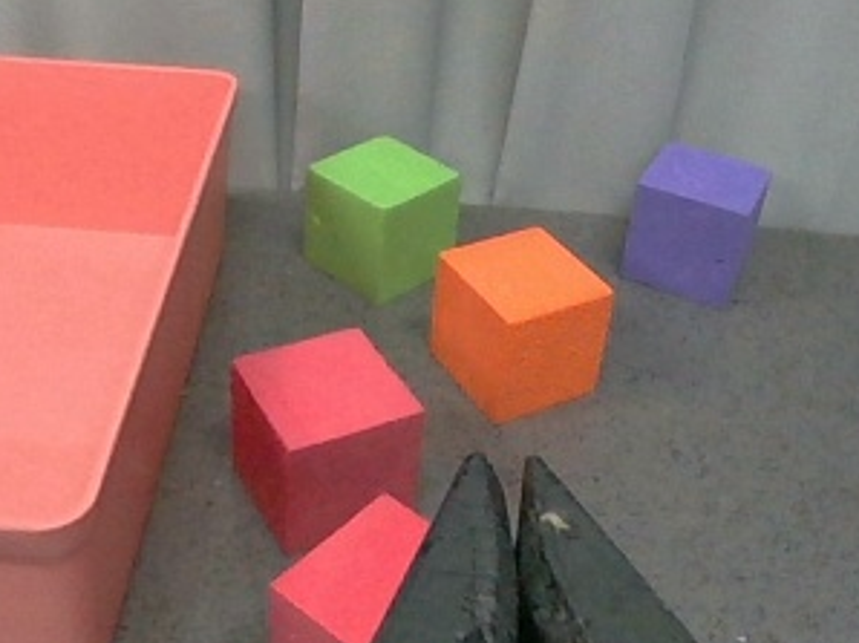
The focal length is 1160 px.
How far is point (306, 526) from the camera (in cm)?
45.9
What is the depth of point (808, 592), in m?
0.467
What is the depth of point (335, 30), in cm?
65.0
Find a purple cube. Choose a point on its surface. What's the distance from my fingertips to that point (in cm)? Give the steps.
Where the fingertips would meet: pixel (497, 497), depth ≈ 10.2 cm
Purple cube: pixel (701, 197), depth ≈ 61.1 cm
Ahead = object depth − fingertip depth = 61.1 − 10.2 = 50.9 cm
Right of the fingertips ≈ 16.0 cm
Down from the fingertips ≈ -6.7 cm
Straight-line distance = √(ahead² + right² + down²) = √(50.9² + 16.0² + (-6.7)²) = 53.8 cm
